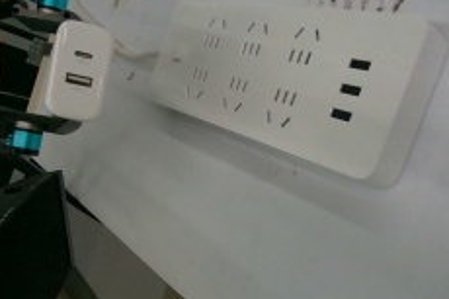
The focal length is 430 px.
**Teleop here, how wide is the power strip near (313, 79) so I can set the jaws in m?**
That'd be about 0.08 m.

